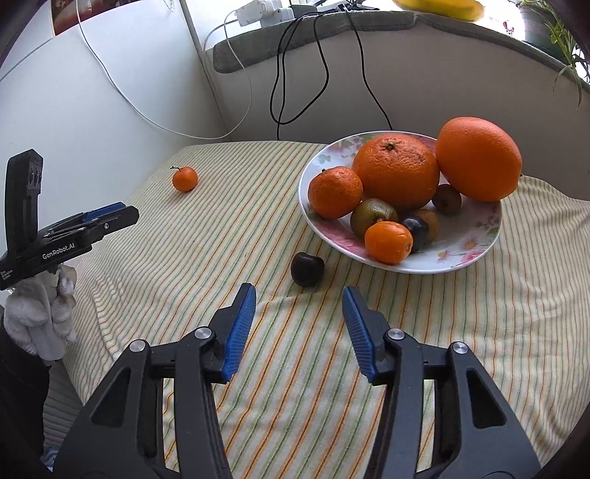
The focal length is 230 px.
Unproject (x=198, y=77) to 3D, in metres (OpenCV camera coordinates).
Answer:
(-0.233, -0.371, 0.411)

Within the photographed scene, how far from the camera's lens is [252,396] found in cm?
11.4

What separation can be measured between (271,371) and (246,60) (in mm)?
512

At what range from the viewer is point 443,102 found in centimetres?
27.7

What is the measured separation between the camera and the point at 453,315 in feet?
0.393

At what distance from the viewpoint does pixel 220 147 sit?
36.5 centimetres

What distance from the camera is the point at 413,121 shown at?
0.335 meters

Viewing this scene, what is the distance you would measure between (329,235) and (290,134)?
15.33 inches

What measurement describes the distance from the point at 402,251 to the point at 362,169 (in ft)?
0.241

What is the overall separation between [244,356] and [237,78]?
1.682ft

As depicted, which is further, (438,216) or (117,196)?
(117,196)

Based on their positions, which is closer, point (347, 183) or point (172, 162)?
point (347, 183)

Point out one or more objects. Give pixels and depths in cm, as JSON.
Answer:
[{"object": "plate", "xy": [460, 258], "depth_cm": 11.5}]

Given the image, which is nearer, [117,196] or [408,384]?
[408,384]

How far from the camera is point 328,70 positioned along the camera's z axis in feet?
1.065

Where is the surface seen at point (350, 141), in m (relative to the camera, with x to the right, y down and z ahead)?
(0.058, -0.099, 0.226)

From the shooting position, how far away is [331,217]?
0.516 feet

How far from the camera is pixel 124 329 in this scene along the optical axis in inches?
6.34
